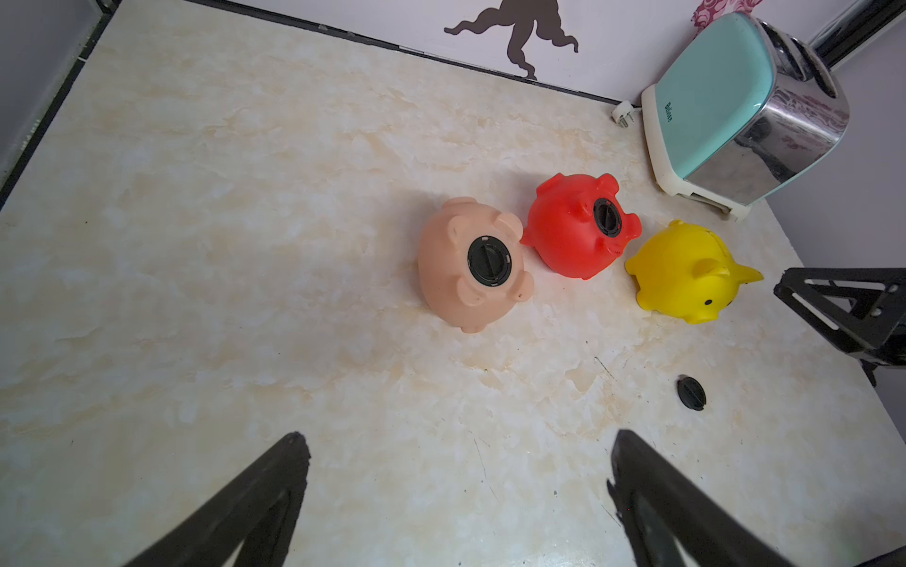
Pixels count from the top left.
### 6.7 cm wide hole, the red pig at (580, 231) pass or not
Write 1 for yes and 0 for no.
0

